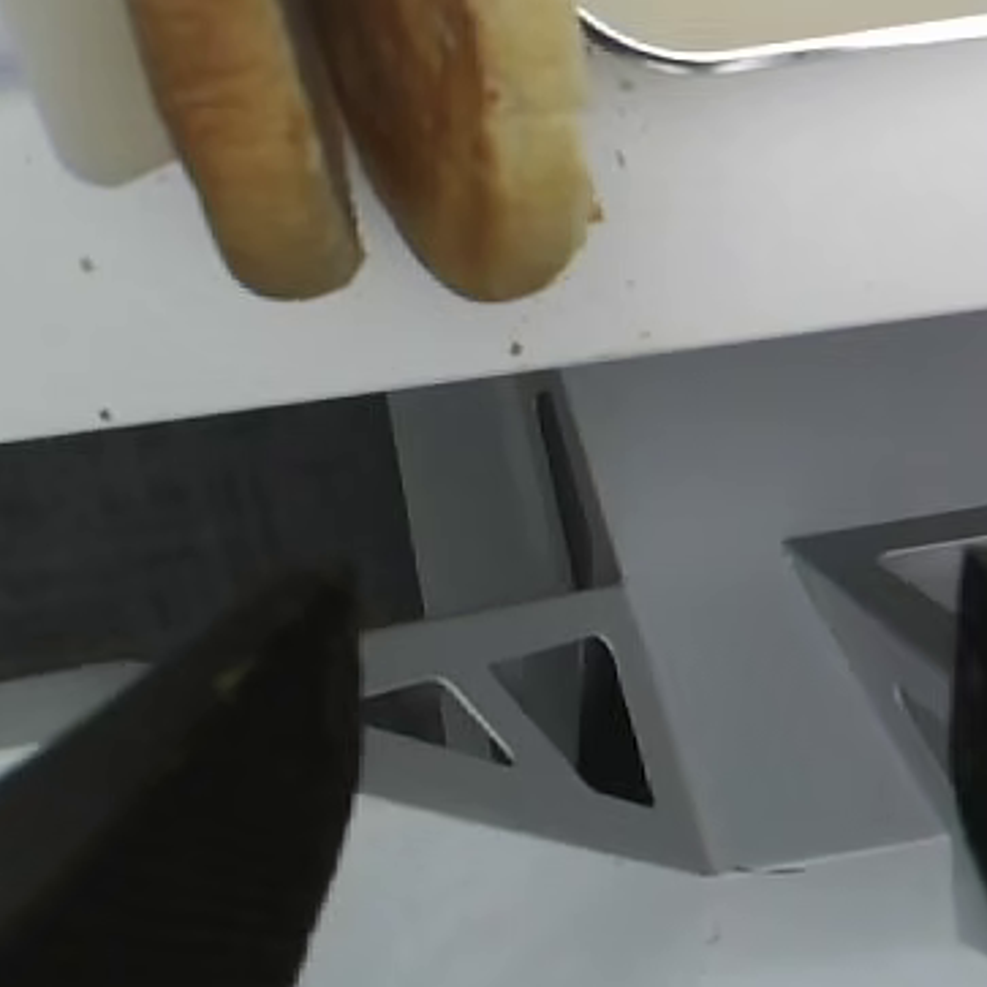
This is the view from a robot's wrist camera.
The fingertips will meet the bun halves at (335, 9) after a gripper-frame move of 4.2 cm to the left, 4.6 cm up and 8.1 cm forward.
